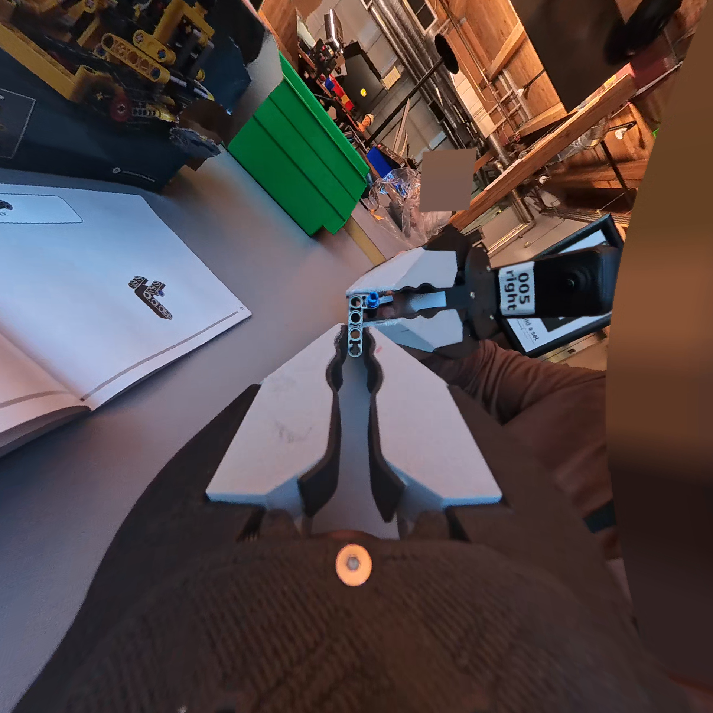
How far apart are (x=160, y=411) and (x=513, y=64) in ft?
21.825

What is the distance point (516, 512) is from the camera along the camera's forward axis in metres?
0.061

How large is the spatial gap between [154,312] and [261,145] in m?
0.291

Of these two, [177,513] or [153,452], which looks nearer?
[177,513]

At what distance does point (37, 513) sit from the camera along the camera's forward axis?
3.52 inches

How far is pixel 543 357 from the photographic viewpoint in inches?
170.79

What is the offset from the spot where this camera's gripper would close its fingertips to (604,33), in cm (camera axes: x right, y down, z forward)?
(221.8, -287.0, 252.0)

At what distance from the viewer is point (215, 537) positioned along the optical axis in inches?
2.24

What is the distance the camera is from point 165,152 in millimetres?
186

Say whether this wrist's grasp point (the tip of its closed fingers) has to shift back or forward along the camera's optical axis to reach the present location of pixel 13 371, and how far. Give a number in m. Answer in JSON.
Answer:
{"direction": "back", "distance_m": 0.071}

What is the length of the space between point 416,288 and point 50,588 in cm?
18.5

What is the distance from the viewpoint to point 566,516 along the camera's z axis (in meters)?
0.061

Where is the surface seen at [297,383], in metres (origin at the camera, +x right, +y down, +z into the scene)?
(-0.019, 0.009, 0.095)

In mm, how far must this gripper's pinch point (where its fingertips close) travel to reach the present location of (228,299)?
105

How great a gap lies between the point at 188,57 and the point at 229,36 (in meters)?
0.024

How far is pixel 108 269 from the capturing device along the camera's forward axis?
14.9 centimetres

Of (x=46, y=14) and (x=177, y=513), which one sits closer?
(x=177, y=513)

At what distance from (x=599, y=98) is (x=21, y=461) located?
4.314 meters

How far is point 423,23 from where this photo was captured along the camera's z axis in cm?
478.9

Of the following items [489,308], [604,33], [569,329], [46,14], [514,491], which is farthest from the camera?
[604,33]

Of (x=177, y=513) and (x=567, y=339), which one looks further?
(x=567, y=339)

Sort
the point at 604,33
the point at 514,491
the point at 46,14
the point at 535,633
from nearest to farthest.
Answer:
the point at 535,633, the point at 514,491, the point at 46,14, the point at 604,33

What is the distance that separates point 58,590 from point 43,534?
1.6cm

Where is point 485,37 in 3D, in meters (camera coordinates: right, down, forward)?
(1.985, -4.889, 4.587)

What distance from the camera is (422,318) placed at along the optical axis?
0.180m

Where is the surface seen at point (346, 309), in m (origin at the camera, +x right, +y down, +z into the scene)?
(-0.012, -0.056, 0.361)

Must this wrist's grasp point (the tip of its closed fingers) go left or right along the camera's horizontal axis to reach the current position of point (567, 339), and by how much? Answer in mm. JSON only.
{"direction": "right", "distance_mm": 552}
